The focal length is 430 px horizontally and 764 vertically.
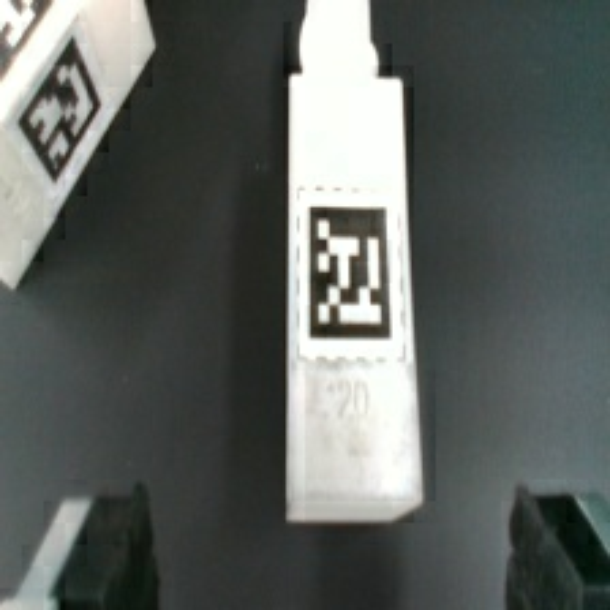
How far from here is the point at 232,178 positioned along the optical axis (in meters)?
0.14

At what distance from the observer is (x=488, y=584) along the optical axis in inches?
4.80

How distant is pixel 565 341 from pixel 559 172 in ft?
0.11

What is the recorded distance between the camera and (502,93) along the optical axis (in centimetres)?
15.4

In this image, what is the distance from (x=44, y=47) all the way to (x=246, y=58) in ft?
0.20

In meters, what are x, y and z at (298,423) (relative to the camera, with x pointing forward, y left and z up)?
(0.098, 0.003, -0.016)

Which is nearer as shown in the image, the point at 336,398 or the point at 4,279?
the point at 336,398

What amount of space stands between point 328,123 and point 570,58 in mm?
105

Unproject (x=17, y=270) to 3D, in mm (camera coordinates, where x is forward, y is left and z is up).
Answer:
(129, 87, 5)

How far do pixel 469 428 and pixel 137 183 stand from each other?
113 mm

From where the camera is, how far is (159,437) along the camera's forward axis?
0.410 ft

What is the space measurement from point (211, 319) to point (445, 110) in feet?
0.30

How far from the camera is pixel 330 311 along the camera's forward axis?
10.4 cm

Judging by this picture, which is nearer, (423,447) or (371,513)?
(371,513)

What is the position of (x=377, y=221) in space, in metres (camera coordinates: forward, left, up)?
(0.109, -0.017, 0.011)

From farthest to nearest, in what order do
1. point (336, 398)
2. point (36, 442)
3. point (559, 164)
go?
point (559, 164)
point (36, 442)
point (336, 398)

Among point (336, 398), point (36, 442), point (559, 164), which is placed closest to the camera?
point (336, 398)

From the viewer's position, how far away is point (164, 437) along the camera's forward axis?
125 millimetres

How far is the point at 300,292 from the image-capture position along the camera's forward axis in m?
0.10

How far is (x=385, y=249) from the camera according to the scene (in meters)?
0.11

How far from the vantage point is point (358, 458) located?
0.10 meters

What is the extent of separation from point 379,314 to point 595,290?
0.09 m
